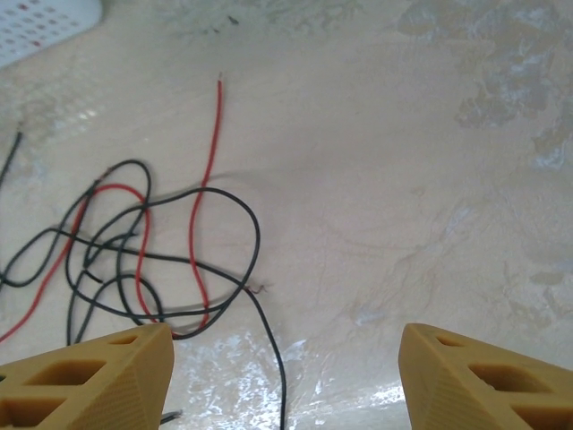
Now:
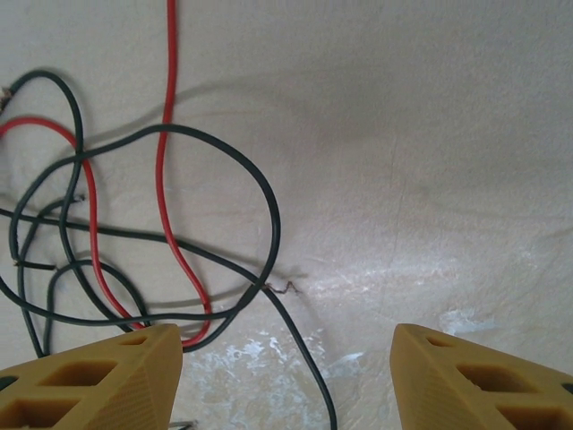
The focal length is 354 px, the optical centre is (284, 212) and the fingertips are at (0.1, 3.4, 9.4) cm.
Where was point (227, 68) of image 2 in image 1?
[239, 166]
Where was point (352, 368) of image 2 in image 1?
[299, 352]
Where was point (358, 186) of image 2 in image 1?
[305, 230]
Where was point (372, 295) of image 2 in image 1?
[311, 297]
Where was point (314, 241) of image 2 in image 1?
[279, 262]
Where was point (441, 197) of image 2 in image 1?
[348, 236]
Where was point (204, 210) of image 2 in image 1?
[215, 243]
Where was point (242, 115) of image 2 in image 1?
[245, 188]
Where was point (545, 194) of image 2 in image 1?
[399, 236]
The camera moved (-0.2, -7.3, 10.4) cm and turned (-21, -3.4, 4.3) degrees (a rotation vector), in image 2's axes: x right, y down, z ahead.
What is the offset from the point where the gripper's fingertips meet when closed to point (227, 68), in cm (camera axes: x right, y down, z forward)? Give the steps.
Match in image 1: (239, 166)
Lens distortion: small
With the camera's turn undone = (239, 166) rotated by (21, 3.4, -4.3) degrees = (247, 25)
Shift in y = 25 − 68 = -43 px
Pixels from centre = 25 − 212 = -187 px
Depth = (focal length × move down − pixels from centre × move ahead) ÷ shift = (354 × (-7.3) − (-187) × 10.4) ÷ (-43) = (-2584.2 − (-1944.8)) ÷ (-43) = -639.4 ÷ (-43) = 14.9 cm
Right of the camera = (x − centre x) × depth ÷ focal length = (227 − 284) × 14.9 ÷ 354 = -2.4 cm
Down from the camera = (y − centre y) × depth ÷ focal length = (68 − 212) × 14.9 ÷ 354 = -6.1 cm
From the fingertips = (right, down, depth) − fingertips = (-2.4, -6.1, 14.9) − (0.1, 3.4, 9.4) = (-2.5, -9.5, 5.5) cm
If I closed now, would that point be between the fingertips? no
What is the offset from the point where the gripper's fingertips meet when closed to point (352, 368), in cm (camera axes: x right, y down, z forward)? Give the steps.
Match in image 1: (299, 352)
Lens distortion: small
With the camera's turn undone = (299, 352) rotated by (21, 3.4, -4.3) degrees = (324, 214)
Shift in y = 214 − 368 = -154 px
Pixels from centre = 214 − 212 = 2 px
Depth = (focal length × move down − pixels from centre × move ahead) ÷ shift = (354 × (-7.3) − 2 × 10.4) ÷ (-154) = (-2584.2 − 20.8) ÷ (-154) = -2605 ÷ (-154) = 16.9 cm
Right of the camera = (x − centre x) × depth ÷ focal length = (352 − 284) × 16.9 ÷ 354 = 3.2 cm
Down from the camera = (y − centre y) × depth ÷ focal length = (368 − 212) × 16.9 ÷ 354 = 7.4 cm
From the fingertips = (right, down, depth) − fingertips = (3.2, 7.4, 16.9) − (0.1, 3.4, 9.4) = (3.1, 4.0, 7.5) cm
If I closed now, would that point be between the fingertips? no
